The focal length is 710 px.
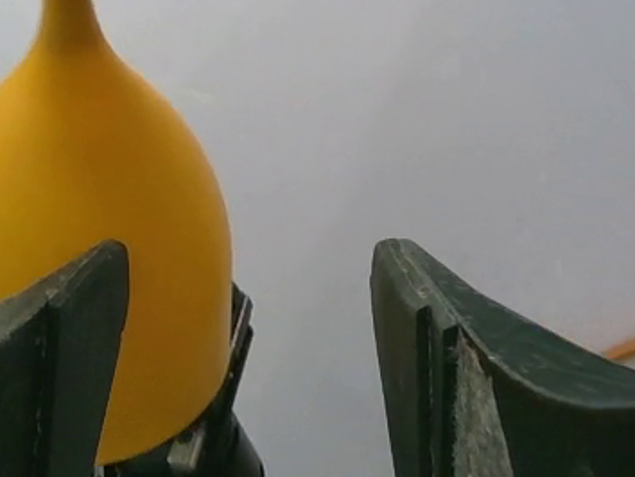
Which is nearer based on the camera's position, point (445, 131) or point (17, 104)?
point (17, 104)

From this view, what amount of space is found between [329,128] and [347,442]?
0.960 feet

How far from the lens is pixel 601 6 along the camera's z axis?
1.910 feet

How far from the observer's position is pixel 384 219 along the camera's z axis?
639mm

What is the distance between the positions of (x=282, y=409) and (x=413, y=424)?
588mm

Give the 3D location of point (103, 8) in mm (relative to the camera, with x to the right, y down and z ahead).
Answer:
(-204, -219, 646)

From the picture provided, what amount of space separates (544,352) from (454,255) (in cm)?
55.6

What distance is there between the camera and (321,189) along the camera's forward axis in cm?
64.3

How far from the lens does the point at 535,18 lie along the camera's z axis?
1.940 ft

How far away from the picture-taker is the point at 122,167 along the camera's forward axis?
0.528 ft

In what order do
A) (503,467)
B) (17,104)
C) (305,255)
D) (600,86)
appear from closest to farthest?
(503,467)
(17,104)
(600,86)
(305,255)

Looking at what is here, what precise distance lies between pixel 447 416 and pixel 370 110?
0.55m

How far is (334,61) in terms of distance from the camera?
2.042 feet

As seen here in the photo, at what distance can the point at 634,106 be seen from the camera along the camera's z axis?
59.3cm

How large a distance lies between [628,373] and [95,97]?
0.12m

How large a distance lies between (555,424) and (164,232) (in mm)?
127

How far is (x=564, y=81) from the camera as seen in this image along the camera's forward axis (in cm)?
59.7

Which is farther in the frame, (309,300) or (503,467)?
(309,300)

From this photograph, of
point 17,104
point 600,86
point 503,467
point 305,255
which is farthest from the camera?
point 305,255

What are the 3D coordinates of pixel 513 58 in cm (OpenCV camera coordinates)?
(16.8, -15.5, 60.0)

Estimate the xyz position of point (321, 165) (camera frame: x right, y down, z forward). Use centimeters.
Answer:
(0.4, -6.7, 64.0)

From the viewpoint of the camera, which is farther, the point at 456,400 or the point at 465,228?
the point at 465,228

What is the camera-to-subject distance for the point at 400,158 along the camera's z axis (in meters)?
0.63
